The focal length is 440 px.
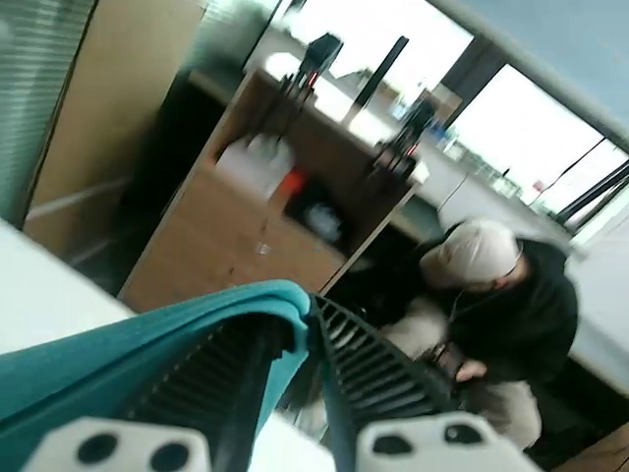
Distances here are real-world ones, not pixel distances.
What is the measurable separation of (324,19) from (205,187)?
1504mm

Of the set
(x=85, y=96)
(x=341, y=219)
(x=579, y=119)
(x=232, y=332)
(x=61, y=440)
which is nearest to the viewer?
(x=61, y=440)

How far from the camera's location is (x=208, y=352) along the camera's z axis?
0.335 ft

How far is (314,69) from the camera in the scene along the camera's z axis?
1.49 metres

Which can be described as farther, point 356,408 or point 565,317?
point 565,317

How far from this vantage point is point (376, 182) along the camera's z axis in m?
1.56

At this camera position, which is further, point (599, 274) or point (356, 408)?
point (599, 274)

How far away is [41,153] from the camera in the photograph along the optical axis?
1.29 m

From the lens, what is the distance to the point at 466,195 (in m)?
2.46

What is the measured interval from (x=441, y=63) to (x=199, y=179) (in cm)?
161.2

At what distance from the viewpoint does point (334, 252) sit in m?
1.42

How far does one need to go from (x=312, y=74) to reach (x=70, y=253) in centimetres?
111.6

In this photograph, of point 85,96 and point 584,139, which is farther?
point 584,139

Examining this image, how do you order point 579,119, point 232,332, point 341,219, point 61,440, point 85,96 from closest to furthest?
point 61,440, point 232,332, point 85,96, point 341,219, point 579,119

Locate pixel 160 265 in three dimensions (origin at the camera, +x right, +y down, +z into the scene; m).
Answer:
(-0.569, 0.104, 1.556)

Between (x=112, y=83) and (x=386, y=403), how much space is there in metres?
1.53

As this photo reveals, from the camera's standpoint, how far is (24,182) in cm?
130.0

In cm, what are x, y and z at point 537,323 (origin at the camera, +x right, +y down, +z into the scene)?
(65.5, 26.5, 136.2)

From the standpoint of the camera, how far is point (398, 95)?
2.35m

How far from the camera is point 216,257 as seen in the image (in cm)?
150.3

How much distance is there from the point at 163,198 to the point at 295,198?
0.85 metres

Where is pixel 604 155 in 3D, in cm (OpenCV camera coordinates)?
(152.3, -43.5, 240.3)

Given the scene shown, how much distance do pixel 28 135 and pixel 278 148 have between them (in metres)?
0.73
